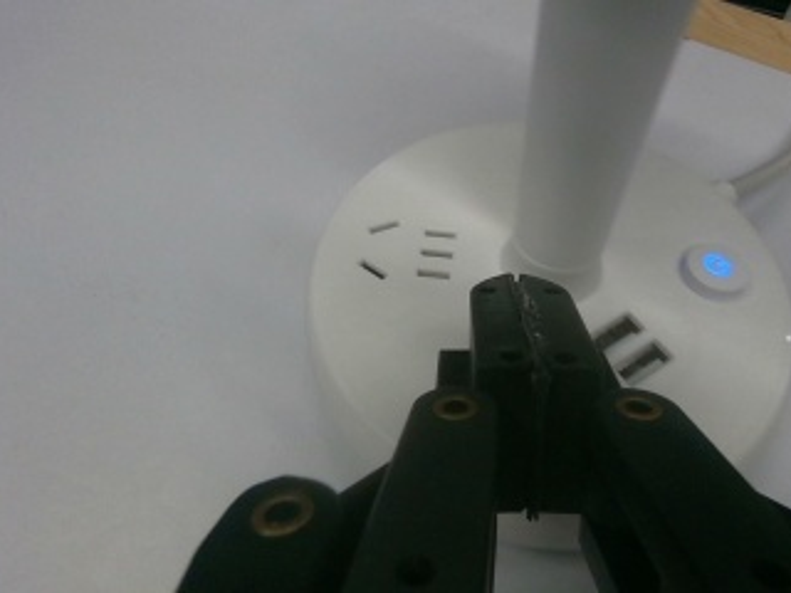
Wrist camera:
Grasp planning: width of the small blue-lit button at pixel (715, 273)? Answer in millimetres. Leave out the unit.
16
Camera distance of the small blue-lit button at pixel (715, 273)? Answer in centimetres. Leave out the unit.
13
